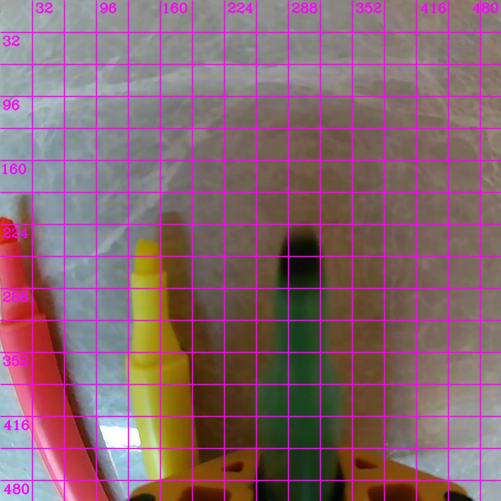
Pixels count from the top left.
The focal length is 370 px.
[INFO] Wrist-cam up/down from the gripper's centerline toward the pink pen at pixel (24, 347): up
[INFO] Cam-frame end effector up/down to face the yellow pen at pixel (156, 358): up
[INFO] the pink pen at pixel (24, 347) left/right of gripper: left
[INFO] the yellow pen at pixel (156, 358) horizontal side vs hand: left
